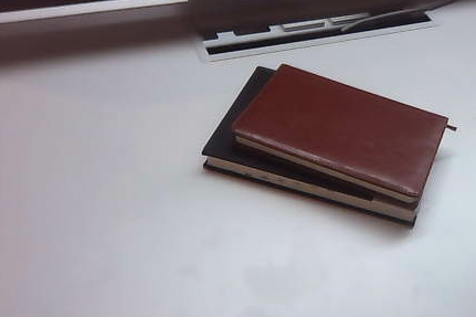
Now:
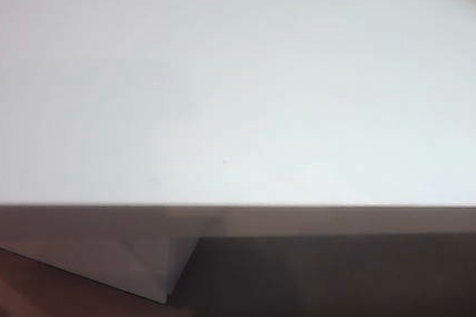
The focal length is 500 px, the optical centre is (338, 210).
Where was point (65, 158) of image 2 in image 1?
out of view
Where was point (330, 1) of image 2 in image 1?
[247, 299]
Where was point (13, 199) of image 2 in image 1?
out of view
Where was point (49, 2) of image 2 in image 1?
out of view
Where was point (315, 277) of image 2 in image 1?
out of view
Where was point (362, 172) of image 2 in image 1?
out of view
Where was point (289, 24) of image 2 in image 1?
out of view
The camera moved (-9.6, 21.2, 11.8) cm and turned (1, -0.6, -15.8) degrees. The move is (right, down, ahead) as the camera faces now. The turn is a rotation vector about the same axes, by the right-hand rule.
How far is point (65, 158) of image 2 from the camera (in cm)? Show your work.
In image 1: out of view, so can't triangulate
Depth ≈ 21.1 cm
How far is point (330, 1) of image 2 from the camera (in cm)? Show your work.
In image 1: (247, 299)
Lens distortion: small
Corrected for the turn = (247, 299) rotated by (-1, 0.6, 15.8) degrees = (230, 280)
Shift in y = 280 − 1 = 279 px
Pixels from centre = 280 − 210 = 70 px
Depth = (focal length × move down − pixels from centre × move ahead) ÷ shift = (500 × 21.2 − 70 × 11.8) ÷ 279 = (10600 − 826) ÷ 279 = 9774 ÷ 279 = 35.0 cm
